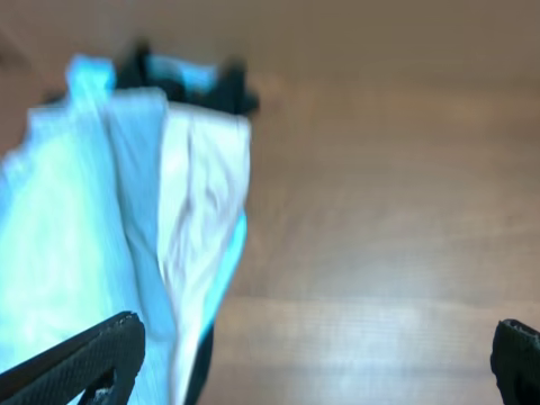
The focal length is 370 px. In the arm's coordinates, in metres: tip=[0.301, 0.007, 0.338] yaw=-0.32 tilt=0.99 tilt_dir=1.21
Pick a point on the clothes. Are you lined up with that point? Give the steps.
Clothes: pixel (95, 225)
Going straight down, the gripper lands at: (300, 396)
Gap right in the image ≈ -0.230 m
Gap up in the image ≈ 0.161 m
Image right, in the arm's axes = (cos(yaw), sin(yaw)) = (cos(-0.32), sin(-0.32)) = (0.949, -0.315)
Image up, in the arm's axes = (-sin(yaw), cos(yaw)) = (0.315, 0.949)
Move = gap right · image right + gap up · image up = -0.230 · (0.949, -0.315) + 0.161 · (0.315, 0.949) = (-0.168, 0.225) m
Target = tip + move = (0.301, 0.007) + (-0.168, 0.225) = (0.133, 0.232) m
Distance to move = √((-0.168)² + 0.225²) = 0.281 m
Lined up (within 0.02 m)? 0.281 ≥ 0.02, so no
